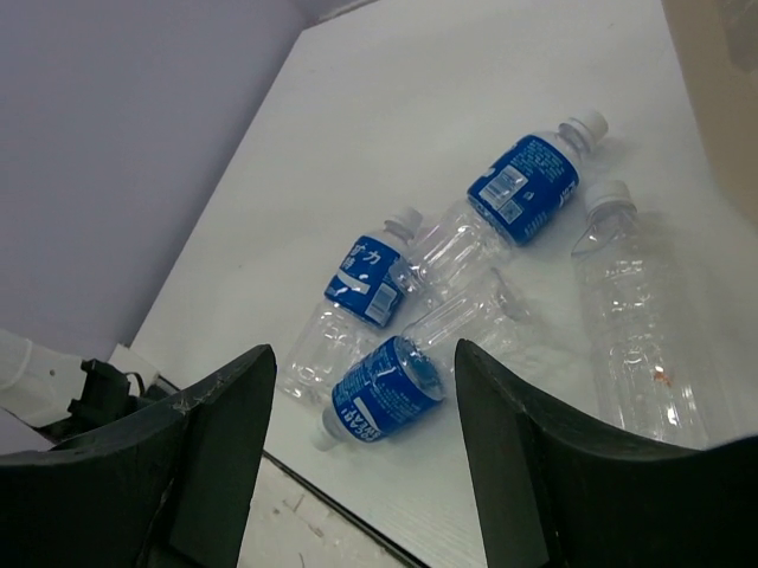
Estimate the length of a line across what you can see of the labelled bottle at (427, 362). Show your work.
Actual size ≈ 20.7 cm
Edges: (313, 442), (519, 299)
Apparent size = √((519 - 313)² + (442 - 299)²) = 251 px
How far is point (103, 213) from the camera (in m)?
0.763
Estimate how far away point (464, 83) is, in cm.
53.4
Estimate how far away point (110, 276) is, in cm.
78.7
